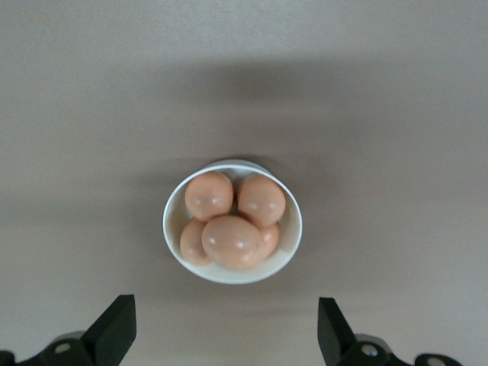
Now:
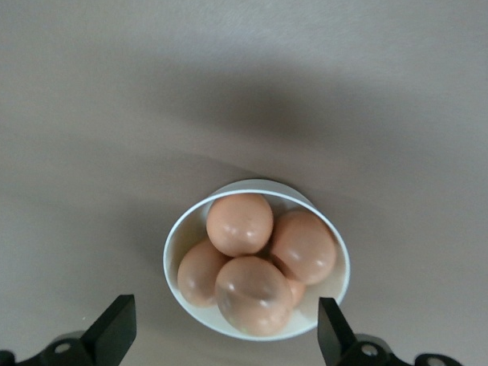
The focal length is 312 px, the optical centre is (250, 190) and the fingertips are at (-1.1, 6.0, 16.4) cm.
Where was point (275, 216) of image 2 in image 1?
[234, 184]
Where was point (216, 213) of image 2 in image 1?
[189, 193]
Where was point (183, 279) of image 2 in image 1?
[185, 250]
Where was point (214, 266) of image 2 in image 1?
[202, 232]
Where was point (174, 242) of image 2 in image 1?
[170, 222]
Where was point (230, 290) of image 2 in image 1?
[212, 242]
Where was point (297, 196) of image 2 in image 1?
[249, 165]
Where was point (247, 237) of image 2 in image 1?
[214, 204]
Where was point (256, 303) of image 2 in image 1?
[234, 246]
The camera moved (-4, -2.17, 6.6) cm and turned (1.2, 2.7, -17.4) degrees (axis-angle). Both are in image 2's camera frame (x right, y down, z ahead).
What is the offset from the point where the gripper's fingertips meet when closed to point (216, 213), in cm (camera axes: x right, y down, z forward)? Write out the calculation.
Match in image 1: (189, 193)
Lens distortion: small
With the camera's turn undone = (189, 193) rotated by (-1.2, -2.7, 17.4) degrees = (175, 179)
Shift in x = 175 - 216 = -41 px
Pixels from centre = 175 - 250 = -75 px
Depth = (focal length × move right - pixels from centre × move ahead) / shift = (312 × (-4) - (-75) × 6.6) / (-41) = (-1248 - (-495)) / (-41) = -753 / (-41) = 18.4 cm
Right of the camera = (x - centre x) × depth / focal length = (216 - 250) × 18.4 / 312 = -2.0 cm
Down from the camera = (y - centre y) × depth / focal length = (213 - 190) × 18.4 / 312 = 1.4 cm
Offset = (right, down, depth) - fingertips = (-2.0, 1.4, 18.4) - (-1.1, 6.0, 16.4) = (-0.9, -4.6, 2.0) cm
Between the fingers? no
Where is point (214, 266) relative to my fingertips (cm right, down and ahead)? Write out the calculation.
Match in image 1: (202, 232)
Lens distortion: small
With the camera's turn undone = (202, 232) rotated by (-1.2, -2.7, 17.4) degrees = (175, 220)
Shift in y = 220 - 266 = -46 px
Pixels from centre = 220 - 190 = 30 px
Depth = (focal length × move down - pixels from centre × move ahead) / shift = (312 × (-2.17) - 30 × 6.6) / (-46) = (-677.04 - 198) / (-46) = -875.04 / (-46) = 19.0 cm
Right of the camera = (x - centre x) × depth / focal length = (214 - 250) × 19.0 / 312 = -2.2 cm
Down from the camera = (y - centre y) × depth / focal length = (266 - 190) × 19.0 / 312 = 4.6 cm
Offset = (right, down, depth) - fingertips = (-2.2, 4.6, 19.0) - (-1.1, 6.0, 16.4) = (-1.1, -1.4, 2.6) cm
Between the fingers? no
